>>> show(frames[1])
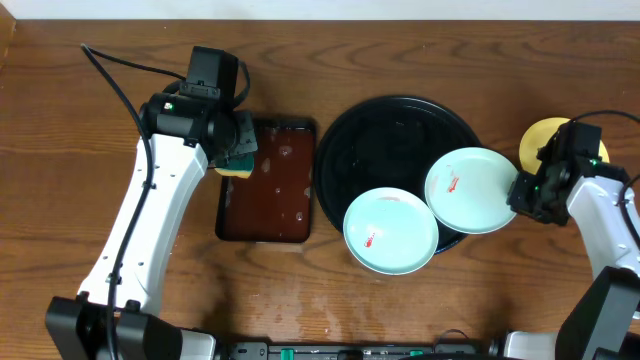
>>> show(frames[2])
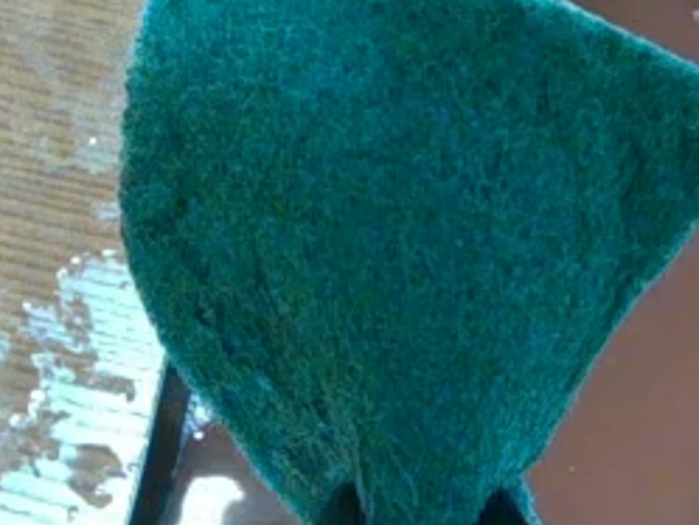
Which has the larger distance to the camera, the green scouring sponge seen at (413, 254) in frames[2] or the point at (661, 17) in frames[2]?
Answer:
point at (661, 17) in frames[2]
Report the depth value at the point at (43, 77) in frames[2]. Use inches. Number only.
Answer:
10.9
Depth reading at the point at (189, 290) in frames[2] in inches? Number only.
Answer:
3.8
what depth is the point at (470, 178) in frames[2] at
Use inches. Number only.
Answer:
3.5
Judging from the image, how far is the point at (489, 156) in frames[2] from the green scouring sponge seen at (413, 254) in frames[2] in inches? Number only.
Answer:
0.5
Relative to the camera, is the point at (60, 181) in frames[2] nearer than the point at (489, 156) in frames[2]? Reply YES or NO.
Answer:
NO
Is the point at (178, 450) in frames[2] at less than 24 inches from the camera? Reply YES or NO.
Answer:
YES
